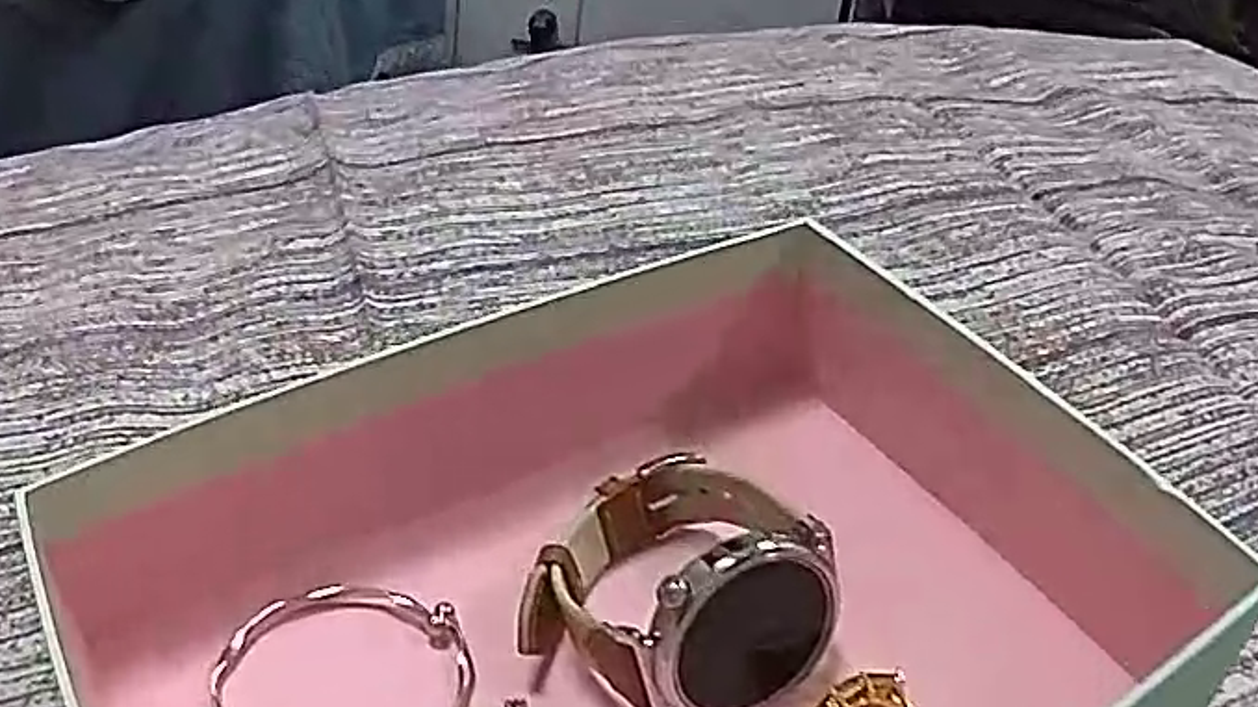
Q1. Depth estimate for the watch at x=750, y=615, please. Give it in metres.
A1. about 0.21 m

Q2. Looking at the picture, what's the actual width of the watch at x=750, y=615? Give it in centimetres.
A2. about 6 cm

